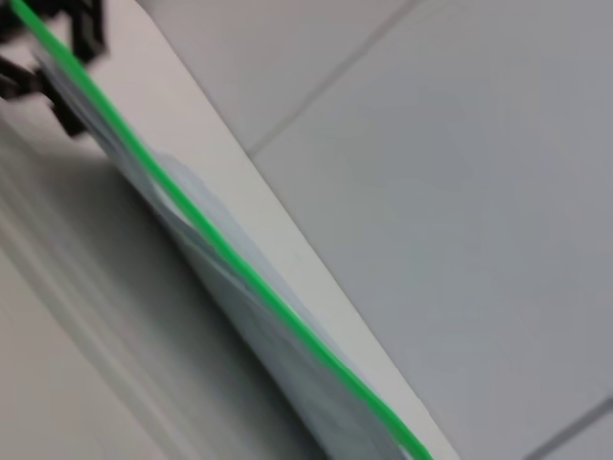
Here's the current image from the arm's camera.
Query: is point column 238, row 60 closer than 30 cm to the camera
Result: No.
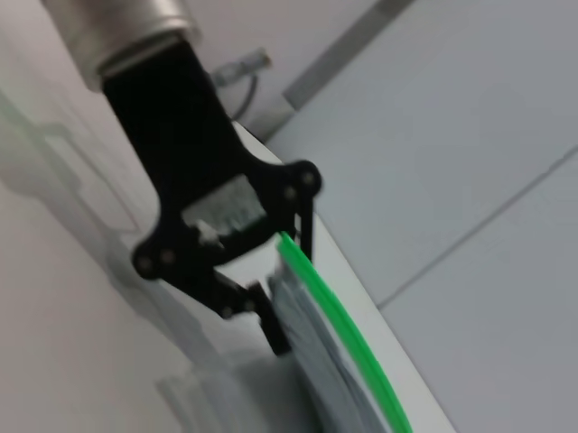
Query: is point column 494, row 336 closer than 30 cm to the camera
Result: No.
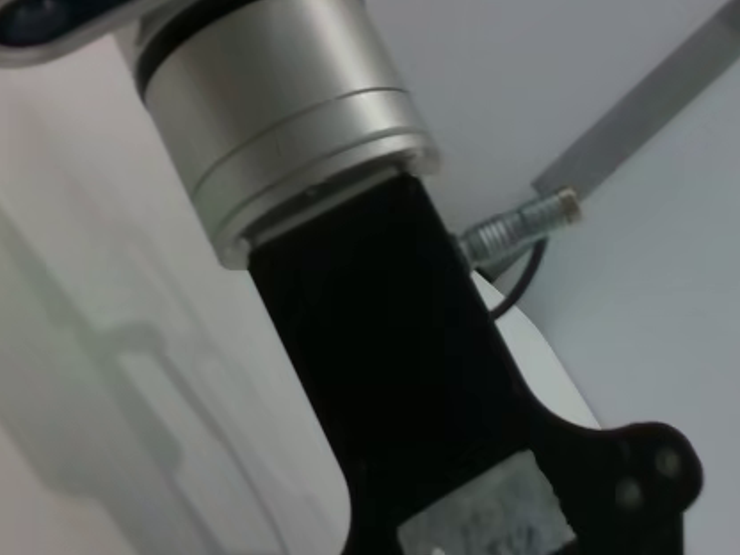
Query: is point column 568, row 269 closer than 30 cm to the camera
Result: No.
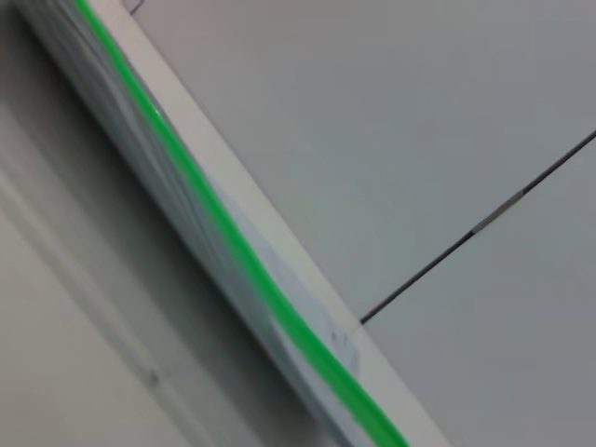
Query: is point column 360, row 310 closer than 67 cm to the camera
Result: Yes.
